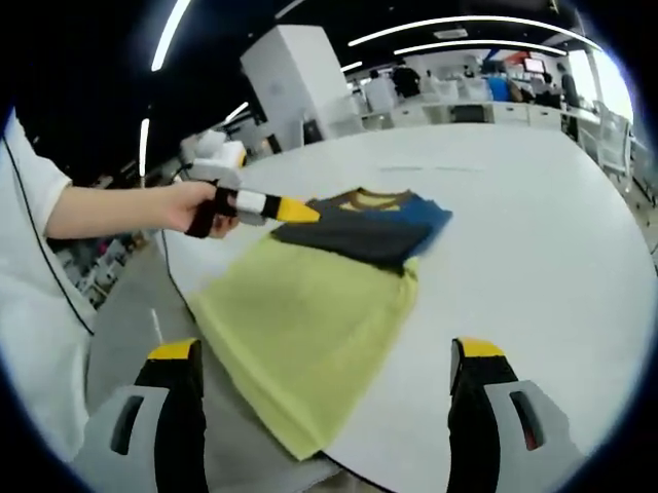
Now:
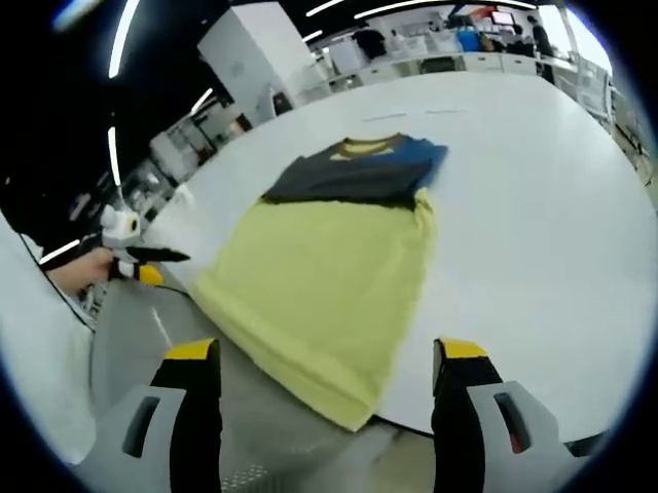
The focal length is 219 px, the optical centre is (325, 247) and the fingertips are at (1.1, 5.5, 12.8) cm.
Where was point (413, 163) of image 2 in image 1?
[413, 227]
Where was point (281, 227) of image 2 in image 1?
[280, 267]
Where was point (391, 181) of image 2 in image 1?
[388, 243]
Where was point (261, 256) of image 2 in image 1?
[257, 290]
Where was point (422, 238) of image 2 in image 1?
[400, 306]
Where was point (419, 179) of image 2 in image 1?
[414, 246]
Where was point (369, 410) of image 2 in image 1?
[317, 445]
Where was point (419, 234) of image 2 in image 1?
[399, 302]
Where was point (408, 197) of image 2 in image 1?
[398, 264]
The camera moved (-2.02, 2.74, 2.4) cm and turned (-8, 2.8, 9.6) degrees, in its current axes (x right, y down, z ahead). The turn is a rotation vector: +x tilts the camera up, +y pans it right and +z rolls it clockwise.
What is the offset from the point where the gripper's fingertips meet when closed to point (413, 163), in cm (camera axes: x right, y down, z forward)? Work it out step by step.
Match in image 1: (413, 227)
Lens distortion: too large to triangulate
Depth by eye ≈ 28.2 cm
Right of the camera ≈ 12.8 cm
Down from the camera ≈ -12.1 cm
Offset = (right, down, depth) - fingertips = (12.8, -12.1, 28.2) - (1.1, 5.5, 12.8) = (11.7, -17.6, 15.4) cm
Between the fingers? no
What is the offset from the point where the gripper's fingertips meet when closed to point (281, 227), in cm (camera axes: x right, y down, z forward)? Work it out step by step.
Match in image 1: (280, 267)
Lens distortion: small
Corrected for the turn = (280, 267) rotated by (8, -2.8, -9.6) degrees = (270, 245)
Parallax in y = 245 - 227 = 18 px
Pixels from centre = 245 - 247 = -2 px
Depth = (focal length × move down - pixels from centre × move ahead) / parallax = (219 × 2.74 - (-2) × 2.4) / 18 = (600.06 - (-4.8)) / 18 = 604.86 / 18 = 33.6 cm
Right of the camera = (x - centre x) × depth / focal length = (281 - 325) × 33.6 / 219 = -6.8 cm
Down from the camera = (y - centre y) × depth / focal length = (227 - 247) × 33.6 / 219 = -3.1 cm
Offset = (right, down, depth) - fingertips = (-6.8, -3.1, 33.6) - (1.1, 5.5, 12.8) = (-7.9, -8.6, 20.8) cm
Between the fingers? no
